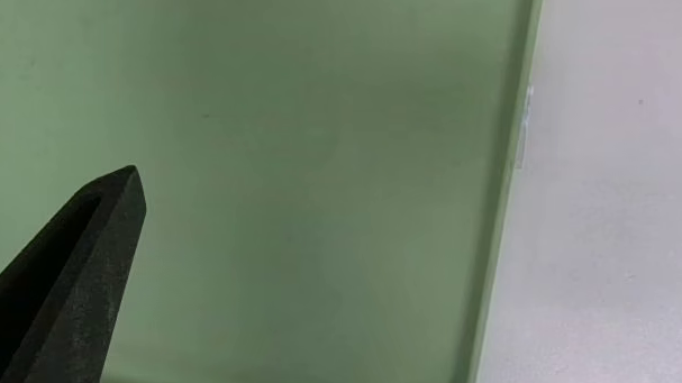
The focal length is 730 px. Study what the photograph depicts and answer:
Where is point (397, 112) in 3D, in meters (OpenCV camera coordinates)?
(0.021, -0.028, 0.268)

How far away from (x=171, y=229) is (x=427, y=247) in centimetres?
9.8

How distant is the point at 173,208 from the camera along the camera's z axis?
0.280 m

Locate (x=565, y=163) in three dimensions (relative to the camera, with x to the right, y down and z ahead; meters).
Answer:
(0.081, -0.010, 0.261)

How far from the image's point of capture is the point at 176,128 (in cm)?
28.0

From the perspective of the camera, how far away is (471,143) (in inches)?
10.39

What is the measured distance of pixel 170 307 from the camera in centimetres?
28.0

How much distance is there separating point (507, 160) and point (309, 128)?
0.240 ft

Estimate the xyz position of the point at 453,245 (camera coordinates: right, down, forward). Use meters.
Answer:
(0.041, 0.020, 0.265)

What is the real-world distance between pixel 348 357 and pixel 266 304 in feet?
0.120

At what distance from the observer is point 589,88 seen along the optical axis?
26.0 centimetres

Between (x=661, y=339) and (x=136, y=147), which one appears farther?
(x=136, y=147)

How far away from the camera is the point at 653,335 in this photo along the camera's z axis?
25.5 centimetres

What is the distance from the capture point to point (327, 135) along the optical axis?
0.272 m

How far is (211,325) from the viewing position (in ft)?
0.911

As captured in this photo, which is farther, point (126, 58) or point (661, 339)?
point (126, 58)

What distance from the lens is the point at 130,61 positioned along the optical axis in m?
0.283

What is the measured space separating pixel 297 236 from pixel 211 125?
5.3cm

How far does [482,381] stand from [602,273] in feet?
0.192
